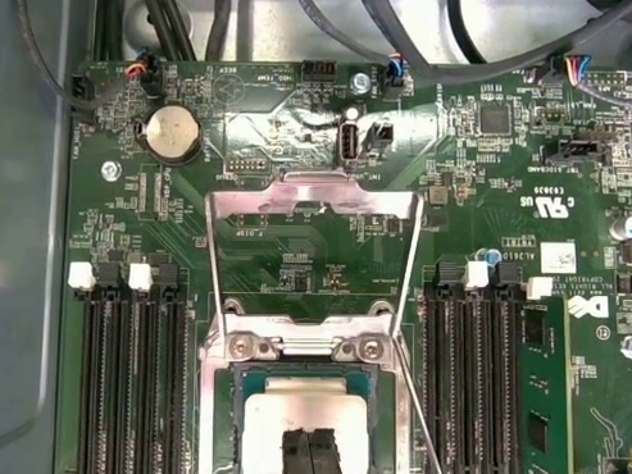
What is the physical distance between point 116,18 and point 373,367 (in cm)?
17.3

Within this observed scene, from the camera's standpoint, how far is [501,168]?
19.7 cm

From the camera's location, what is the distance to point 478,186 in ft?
0.641

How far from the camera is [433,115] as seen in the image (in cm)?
19.7

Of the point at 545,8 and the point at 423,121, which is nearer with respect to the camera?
the point at 423,121

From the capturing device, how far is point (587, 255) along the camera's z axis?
0.196 m

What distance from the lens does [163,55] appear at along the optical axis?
0.679 feet

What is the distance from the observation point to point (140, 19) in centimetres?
20.8

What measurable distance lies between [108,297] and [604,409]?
18.2 cm

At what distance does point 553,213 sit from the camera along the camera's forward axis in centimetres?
19.6

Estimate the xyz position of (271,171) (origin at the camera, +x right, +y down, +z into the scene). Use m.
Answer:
(-0.017, -0.025, 0.190)

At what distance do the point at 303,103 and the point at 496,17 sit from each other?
0.093 metres

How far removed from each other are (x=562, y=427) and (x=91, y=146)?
186 millimetres

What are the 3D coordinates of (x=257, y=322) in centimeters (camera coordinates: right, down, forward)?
(-2.0, 2.9, 17.4)

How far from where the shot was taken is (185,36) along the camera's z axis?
0.671 ft

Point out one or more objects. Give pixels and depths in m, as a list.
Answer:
- socket (254, 346): 0.178 m
- load plate (312, 197): 0.188 m

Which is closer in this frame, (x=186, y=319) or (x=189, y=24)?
(x=186, y=319)
